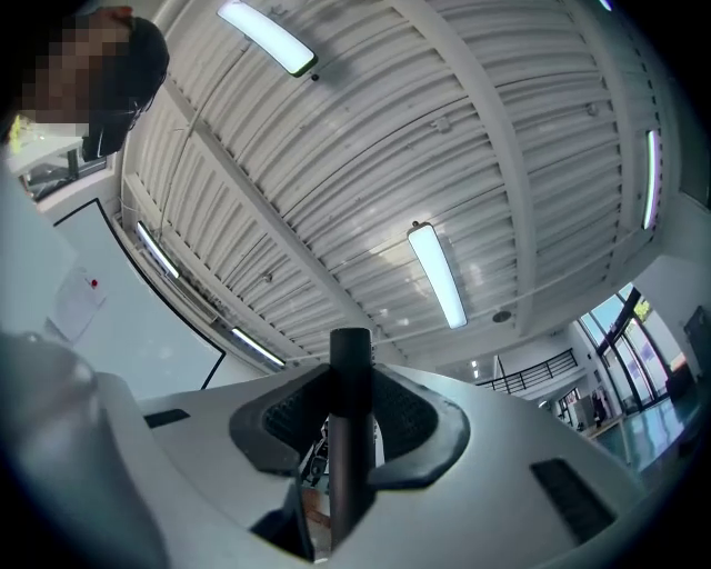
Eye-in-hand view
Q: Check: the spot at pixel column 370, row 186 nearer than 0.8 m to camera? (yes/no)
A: no
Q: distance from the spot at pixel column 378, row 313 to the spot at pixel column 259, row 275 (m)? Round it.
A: approximately 1.7 m
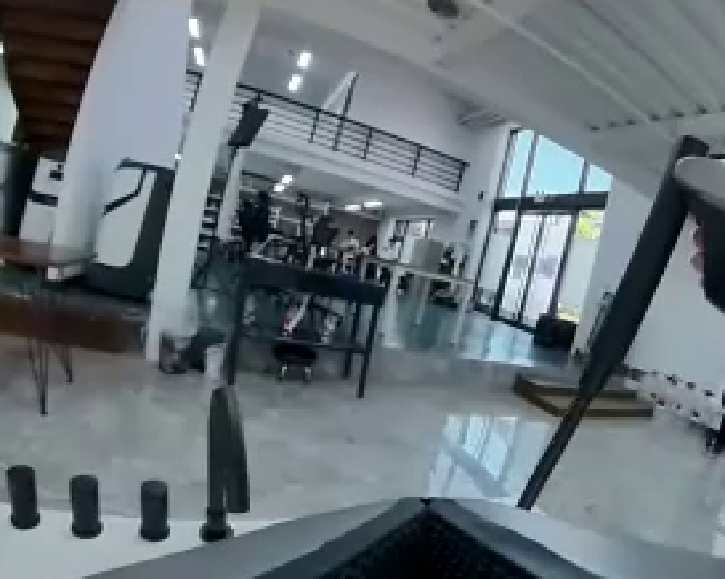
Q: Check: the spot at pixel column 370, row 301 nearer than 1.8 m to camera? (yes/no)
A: no
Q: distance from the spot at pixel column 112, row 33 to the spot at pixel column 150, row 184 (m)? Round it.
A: approximately 1.2 m
